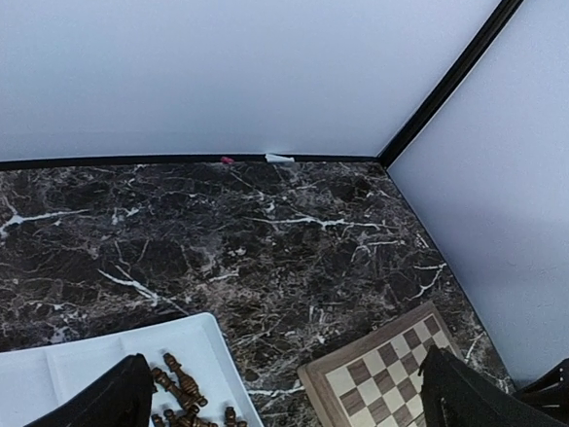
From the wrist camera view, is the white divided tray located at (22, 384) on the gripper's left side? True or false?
true
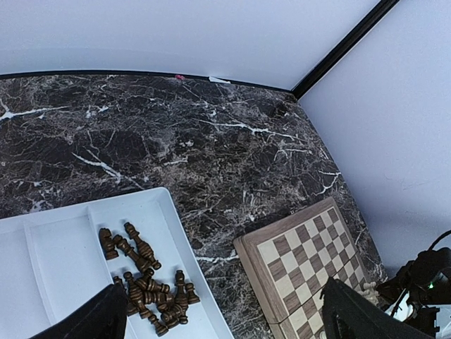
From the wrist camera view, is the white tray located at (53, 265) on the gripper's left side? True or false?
true
